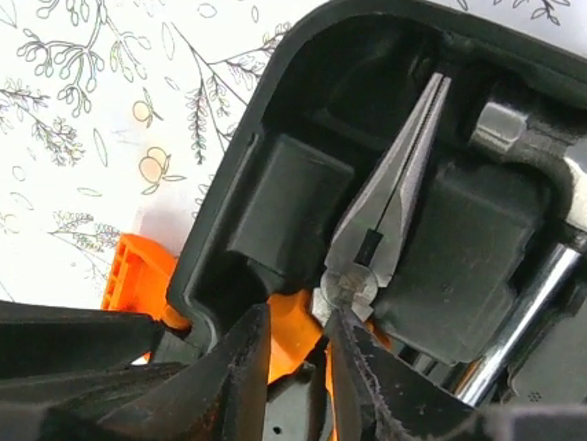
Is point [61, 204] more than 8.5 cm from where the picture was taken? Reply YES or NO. YES
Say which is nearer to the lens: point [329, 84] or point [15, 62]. point [329, 84]
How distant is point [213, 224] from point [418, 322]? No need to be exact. 6 cm
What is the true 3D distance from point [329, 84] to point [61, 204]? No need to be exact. 12 cm
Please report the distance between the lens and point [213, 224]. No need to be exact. 16 cm
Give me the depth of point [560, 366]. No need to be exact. 14 cm
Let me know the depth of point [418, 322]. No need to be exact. 15 cm
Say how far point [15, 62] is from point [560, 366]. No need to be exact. 21 cm
